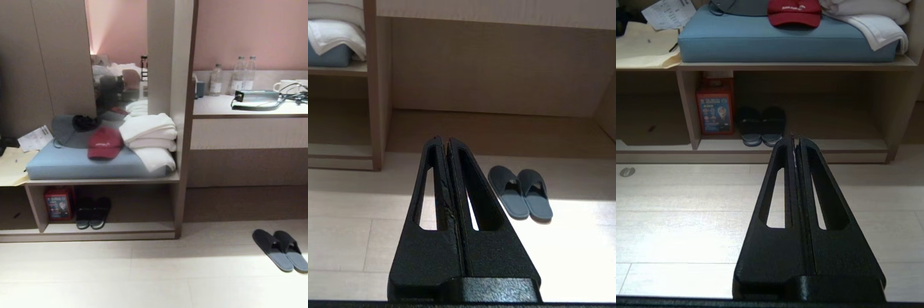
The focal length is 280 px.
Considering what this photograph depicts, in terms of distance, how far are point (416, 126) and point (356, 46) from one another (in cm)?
60.0

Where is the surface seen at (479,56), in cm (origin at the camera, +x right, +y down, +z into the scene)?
(8.8, -49.2, 142.0)

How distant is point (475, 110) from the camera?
159.2 centimetres

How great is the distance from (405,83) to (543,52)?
2.355 feet

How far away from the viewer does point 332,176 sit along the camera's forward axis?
1.057 metres

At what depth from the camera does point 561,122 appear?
1.629 metres

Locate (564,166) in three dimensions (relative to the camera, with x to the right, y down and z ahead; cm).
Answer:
(45.3, 5.9, 131.0)

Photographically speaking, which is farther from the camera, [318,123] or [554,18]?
[318,123]

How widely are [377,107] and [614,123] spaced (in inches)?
48.15

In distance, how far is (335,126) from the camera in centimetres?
120.0

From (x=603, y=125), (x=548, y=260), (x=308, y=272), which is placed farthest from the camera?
(x=603, y=125)

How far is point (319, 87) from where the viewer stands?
1362 millimetres

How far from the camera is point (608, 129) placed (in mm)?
1564

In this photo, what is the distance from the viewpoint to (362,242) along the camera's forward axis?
2.798 feet

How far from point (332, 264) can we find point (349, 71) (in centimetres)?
60.8

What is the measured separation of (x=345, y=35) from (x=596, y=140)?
1.298 meters

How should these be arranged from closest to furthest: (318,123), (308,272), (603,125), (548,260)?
1. (308,272)
2. (548,260)
3. (318,123)
4. (603,125)

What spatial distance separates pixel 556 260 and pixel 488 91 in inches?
36.56

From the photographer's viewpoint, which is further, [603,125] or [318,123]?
[603,125]

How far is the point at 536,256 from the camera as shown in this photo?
917mm

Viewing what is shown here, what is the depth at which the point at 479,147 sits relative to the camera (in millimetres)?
1342

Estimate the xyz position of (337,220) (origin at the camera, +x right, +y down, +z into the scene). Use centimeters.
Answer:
(-42.8, 22.8, 90.0)

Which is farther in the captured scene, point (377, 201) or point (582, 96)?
point (582, 96)
